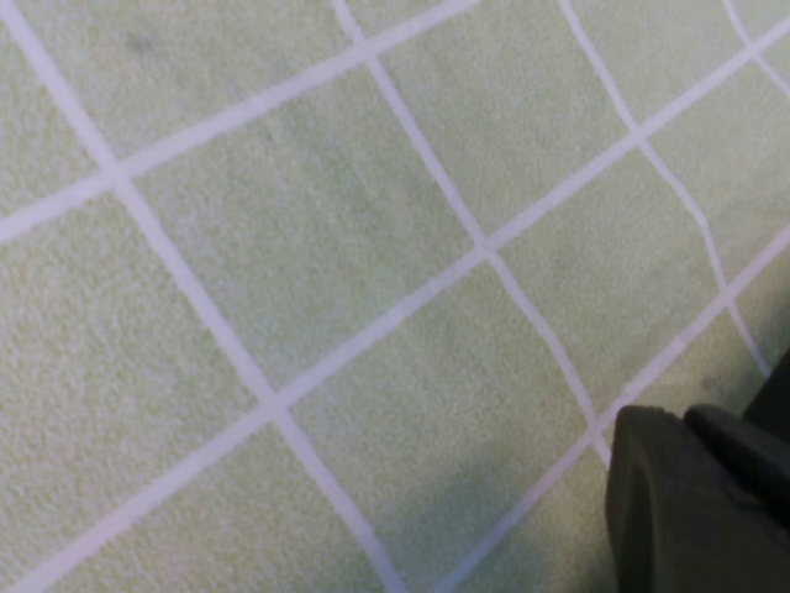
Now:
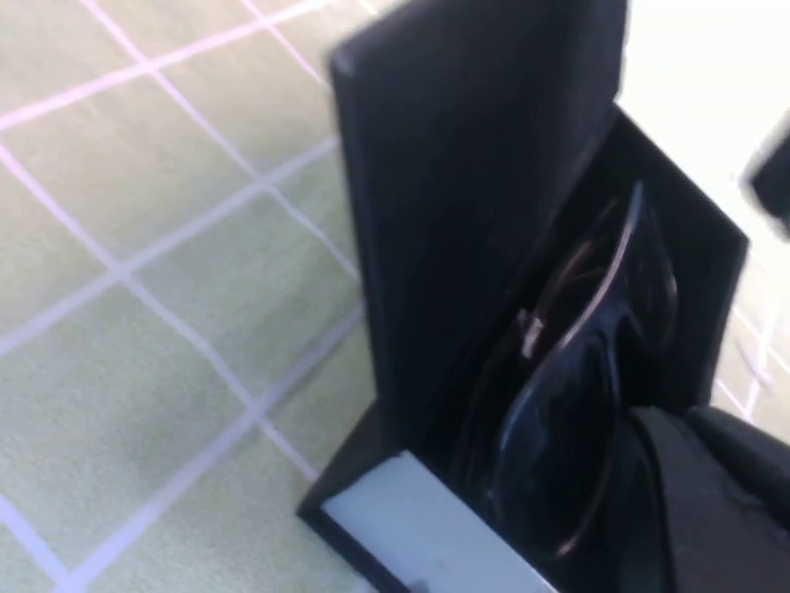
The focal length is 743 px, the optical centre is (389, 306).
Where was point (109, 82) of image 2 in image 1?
[301, 78]
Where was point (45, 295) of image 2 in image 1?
[167, 449]
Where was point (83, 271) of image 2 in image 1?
[223, 405]
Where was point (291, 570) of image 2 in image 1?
out of view
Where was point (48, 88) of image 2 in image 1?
[216, 93]
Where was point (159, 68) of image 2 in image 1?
[374, 51]
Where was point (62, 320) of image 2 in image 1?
[185, 488]
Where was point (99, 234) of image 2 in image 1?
[253, 342]
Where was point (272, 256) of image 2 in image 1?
[476, 371]
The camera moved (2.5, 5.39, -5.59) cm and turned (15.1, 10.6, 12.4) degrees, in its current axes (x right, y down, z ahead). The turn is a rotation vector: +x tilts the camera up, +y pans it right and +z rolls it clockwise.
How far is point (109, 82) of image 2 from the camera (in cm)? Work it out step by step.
Same point in image 1: (301, 78)
Lens distortion: small
With the camera's turn undone = (301, 78) rotated by (-15.1, -10.6, -12.4) degrees = (137, 313)
Disparity in y = 313 − 82 = 231 px
Pixels from centre = 313 − 306 = 7 px
Depth = (focal length × move down − pixels from centre × move ahead) ÷ disparity = (743 × 5.39 − 7 × (-5.59)) ÷ 231 = (4004.77 − (-39.13)) ÷ 231 = 4043.9 ÷ 231 = 17.5 cm
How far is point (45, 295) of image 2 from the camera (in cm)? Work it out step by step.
Same point in image 1: (167, 449)
Lens distortion: small
With the camera's turn undone = (167, 449) rotated by (-15.1, -10.6, -12.4) degrees = (41, 760)
Disparity in y = 760 − 295 = 465 px
Pixels from centre = 760 − 306 = 454 px
Depth = (focal length × move down − pixels from centre × move ahead) ÷ disparity = (743 × 5.39 − 454 × (-5.59)) ÷ 465 = (4004.77 − (-2537.86)) ÷ 465 = 6542.63 ÷ 465 = 14.1 cm
